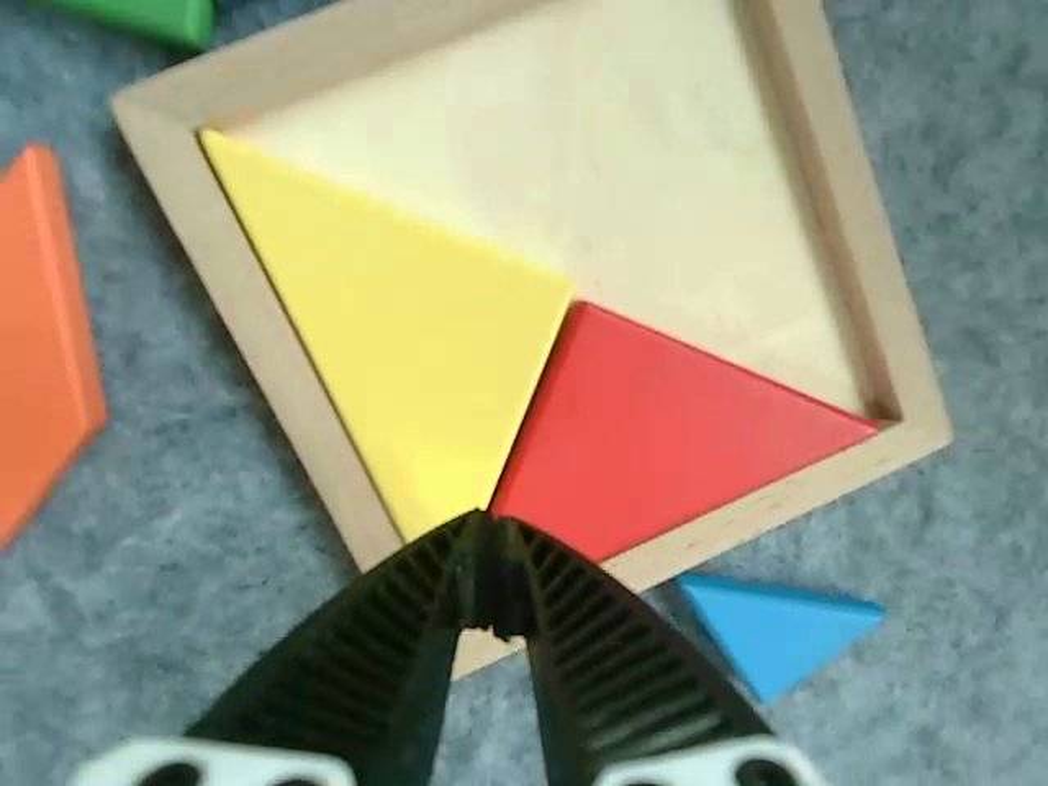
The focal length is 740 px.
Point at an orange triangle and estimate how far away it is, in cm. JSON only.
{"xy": [53, 405], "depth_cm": 12.5}
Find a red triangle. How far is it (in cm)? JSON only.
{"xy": [649, 433], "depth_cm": 14.2}
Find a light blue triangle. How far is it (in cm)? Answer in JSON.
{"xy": [776, 634], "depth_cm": 15.5}
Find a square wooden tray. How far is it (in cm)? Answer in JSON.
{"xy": [755, 89], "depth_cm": 14.2}
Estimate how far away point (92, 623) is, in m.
0.14
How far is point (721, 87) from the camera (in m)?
0.14
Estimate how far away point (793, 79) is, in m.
0.14
